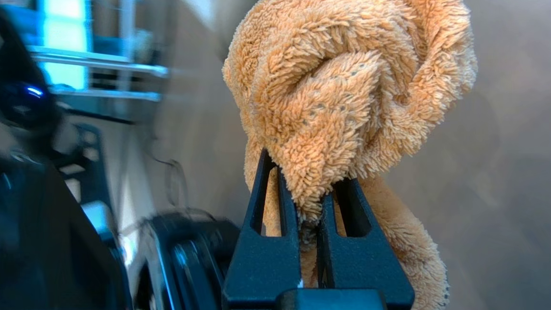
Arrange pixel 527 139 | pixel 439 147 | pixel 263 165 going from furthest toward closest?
pixel 439 147, pixel 527 139, pixel 263 165

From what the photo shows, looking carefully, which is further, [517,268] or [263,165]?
[517,268]

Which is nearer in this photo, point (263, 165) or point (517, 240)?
point (263, 165)

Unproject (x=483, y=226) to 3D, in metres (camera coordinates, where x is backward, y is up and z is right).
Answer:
(-0.322, -0.075, 0.218)

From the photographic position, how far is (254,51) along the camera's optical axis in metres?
0.109

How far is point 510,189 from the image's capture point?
300mm

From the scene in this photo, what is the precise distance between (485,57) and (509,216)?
0.535 feet

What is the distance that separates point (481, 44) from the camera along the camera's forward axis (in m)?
0.322

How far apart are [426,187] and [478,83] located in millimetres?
131

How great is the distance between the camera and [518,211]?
294 millimetres

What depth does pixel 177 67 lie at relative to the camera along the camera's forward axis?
123.4 cm

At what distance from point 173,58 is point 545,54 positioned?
1.231 meters

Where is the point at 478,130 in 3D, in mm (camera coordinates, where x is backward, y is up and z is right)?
(-325, 26, 216)

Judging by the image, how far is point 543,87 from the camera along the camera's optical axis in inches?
10.95

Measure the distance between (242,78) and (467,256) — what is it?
342 millimetres

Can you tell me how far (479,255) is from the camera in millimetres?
324

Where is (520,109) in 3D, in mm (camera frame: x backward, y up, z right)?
(-293, 44, 235)

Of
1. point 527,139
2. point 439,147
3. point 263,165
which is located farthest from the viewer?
point 439,147

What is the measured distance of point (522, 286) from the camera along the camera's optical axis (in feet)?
0.956

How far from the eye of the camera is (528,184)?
0.287 meters

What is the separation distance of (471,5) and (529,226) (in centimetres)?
23.4

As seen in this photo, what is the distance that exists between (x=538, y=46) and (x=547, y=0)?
0.132 ft
